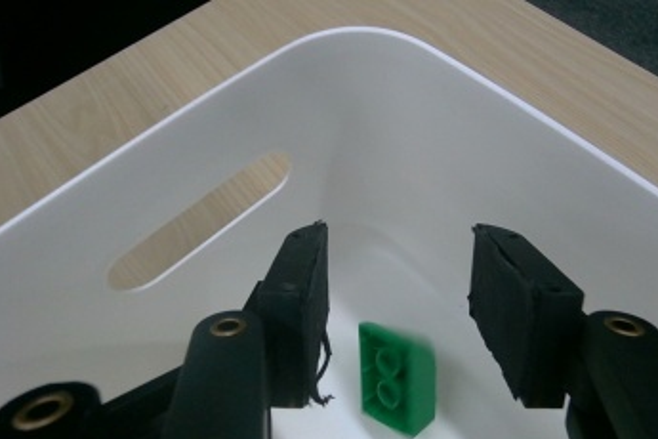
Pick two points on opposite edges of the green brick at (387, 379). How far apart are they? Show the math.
Actual size ≈ 3.6 cm
Edges: (361, 380), (433, 378)
Size in the image = √((433 − 361)² + (380 − 378)²) = 72 px
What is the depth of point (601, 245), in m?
0.132
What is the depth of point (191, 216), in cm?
28.4
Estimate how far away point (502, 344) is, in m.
0.081
